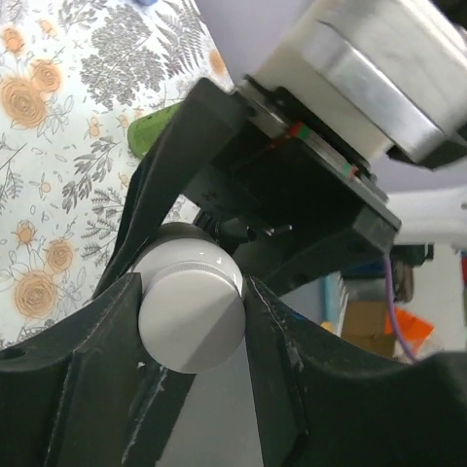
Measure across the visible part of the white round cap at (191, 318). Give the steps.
Physical span ≈ 4.1 cm
Endpoints: (191, 262), (191, 373)
Span in pixels = 373 - 262 = 111 px
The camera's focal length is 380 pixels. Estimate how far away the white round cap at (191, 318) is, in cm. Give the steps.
Distance = focal length * physical span / span in pixels = 380 * 4.1 / 111 = 14.0 cm
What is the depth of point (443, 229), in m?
0.40
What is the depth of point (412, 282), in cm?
241.1
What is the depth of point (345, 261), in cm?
16.0
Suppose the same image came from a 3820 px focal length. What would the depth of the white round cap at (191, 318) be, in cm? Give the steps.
Distance = focal length * physical span / span in pixels = 3820 * 4.1 / 111 = 141.1 cm
